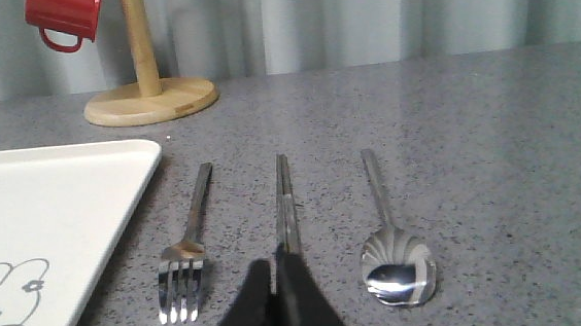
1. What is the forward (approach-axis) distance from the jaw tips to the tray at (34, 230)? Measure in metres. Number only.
0.20
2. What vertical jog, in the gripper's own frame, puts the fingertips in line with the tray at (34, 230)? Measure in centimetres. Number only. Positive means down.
10
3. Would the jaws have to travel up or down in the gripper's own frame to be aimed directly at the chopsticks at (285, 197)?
down
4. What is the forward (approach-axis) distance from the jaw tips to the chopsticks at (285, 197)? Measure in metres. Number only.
0.22
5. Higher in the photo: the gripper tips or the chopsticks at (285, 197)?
the chopsticks at (285, 197)
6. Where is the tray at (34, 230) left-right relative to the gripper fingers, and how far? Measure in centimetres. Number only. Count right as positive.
-16
